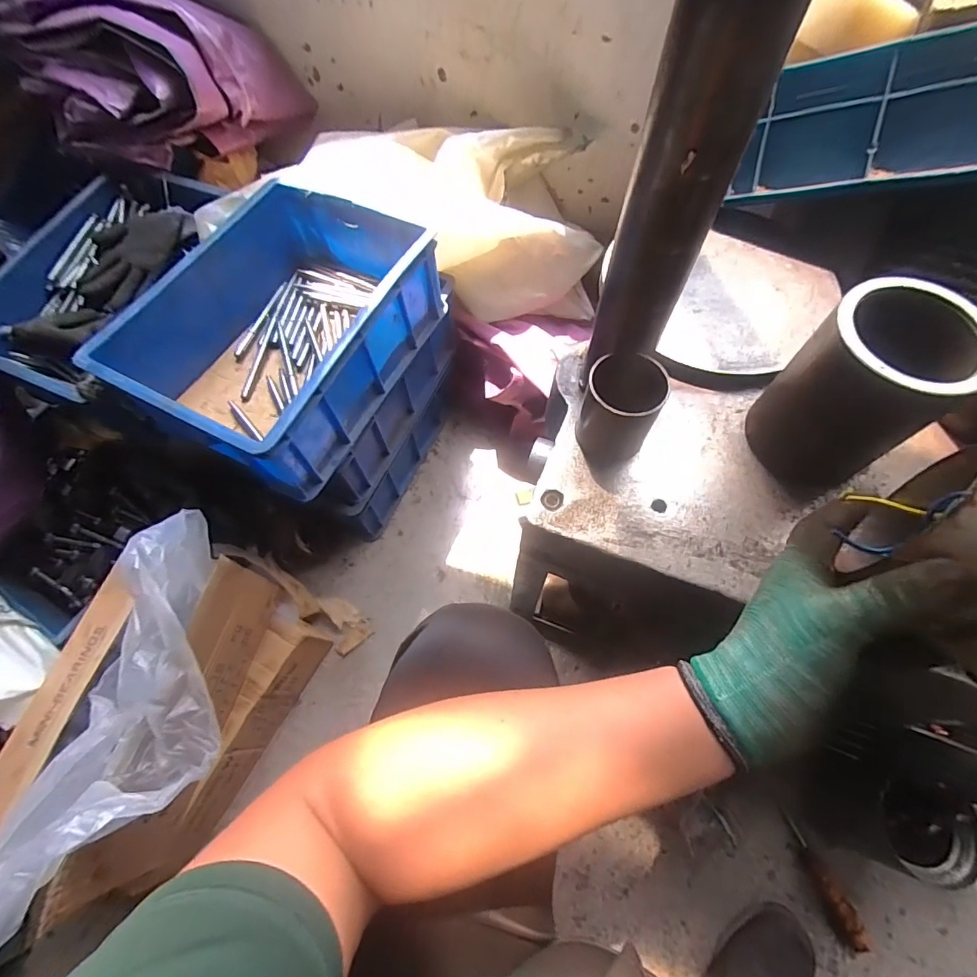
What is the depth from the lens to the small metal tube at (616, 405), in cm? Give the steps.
Edge pixels: (614, 354), (614, 468)
Actual span parallel to the image plane ~ 10.7 cm
Apparent span = 468 - 354 = 114 px
Focal length ~ 470 px
Depth = focal length * actual span / apparent span = 470 * 10.7 / 114 = 44.1 cm
